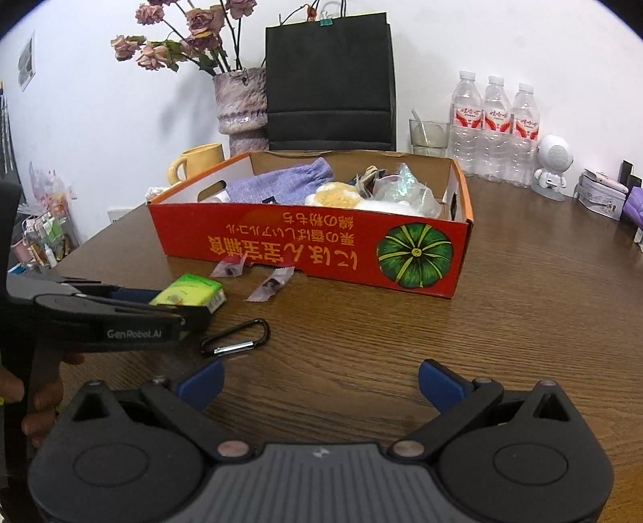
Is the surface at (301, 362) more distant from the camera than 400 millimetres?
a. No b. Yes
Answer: a
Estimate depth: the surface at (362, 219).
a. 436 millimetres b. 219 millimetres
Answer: b
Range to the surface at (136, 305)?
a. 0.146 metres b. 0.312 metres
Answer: a
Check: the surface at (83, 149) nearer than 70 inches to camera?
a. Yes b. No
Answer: a
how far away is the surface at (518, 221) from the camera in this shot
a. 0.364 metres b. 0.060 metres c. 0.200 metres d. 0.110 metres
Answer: a
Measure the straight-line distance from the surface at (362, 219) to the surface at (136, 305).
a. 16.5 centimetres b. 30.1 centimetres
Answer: a
